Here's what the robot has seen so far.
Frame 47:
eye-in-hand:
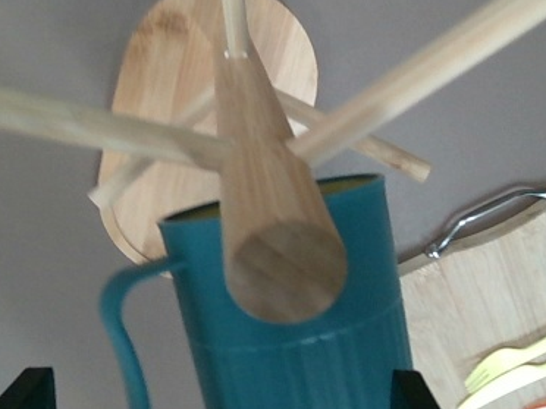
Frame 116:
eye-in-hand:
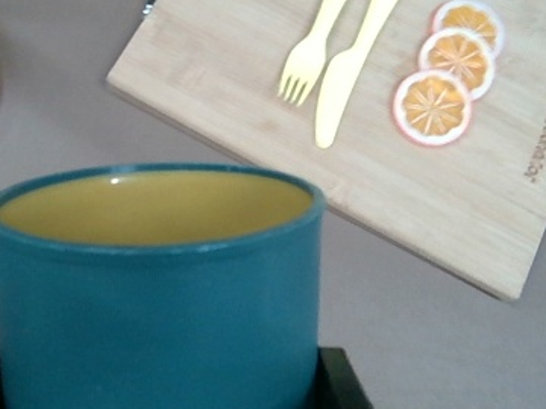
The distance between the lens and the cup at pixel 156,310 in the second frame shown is eleven centimetres.
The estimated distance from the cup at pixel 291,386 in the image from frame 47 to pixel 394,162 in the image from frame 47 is twelve centimetres.
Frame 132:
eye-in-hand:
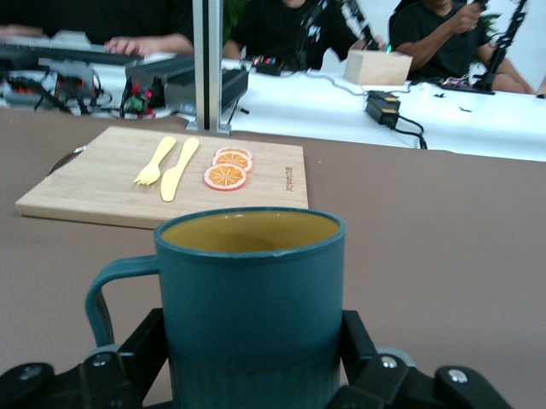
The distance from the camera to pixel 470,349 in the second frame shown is forty-three centimetres.
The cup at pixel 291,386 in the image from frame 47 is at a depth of seventeen centimetres.
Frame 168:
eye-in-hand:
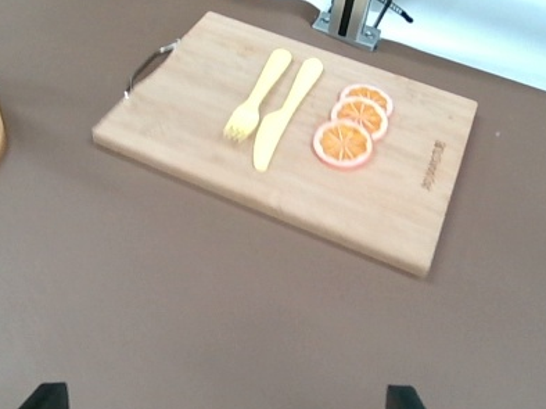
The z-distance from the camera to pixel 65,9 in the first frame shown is thirty-five centimetres.
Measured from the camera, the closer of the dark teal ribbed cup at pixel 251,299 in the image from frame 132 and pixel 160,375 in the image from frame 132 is the dark teal ribbed cup at pixel 251,299 in the image from frame 132.
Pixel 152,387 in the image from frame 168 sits thirty-eight centimetres from the camera.
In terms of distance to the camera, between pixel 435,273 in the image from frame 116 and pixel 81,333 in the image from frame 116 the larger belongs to pixel 435,273 in the image from frame 116.
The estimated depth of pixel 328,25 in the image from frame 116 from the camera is forty-four centimetres.
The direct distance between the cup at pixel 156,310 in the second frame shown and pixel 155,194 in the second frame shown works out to six centimetres.
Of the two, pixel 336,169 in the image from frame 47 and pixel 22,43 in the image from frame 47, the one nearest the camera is pixel 22,43 in the image from frame 47.
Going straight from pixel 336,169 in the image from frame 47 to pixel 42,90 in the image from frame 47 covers twenty-one centimetres.
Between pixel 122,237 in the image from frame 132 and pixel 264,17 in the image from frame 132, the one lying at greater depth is pixel 264,17 in the image from frame 132.
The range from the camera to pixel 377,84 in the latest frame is fifty-eight centimetres.
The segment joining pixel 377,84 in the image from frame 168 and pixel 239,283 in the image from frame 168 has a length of twenty-eight centimetres.
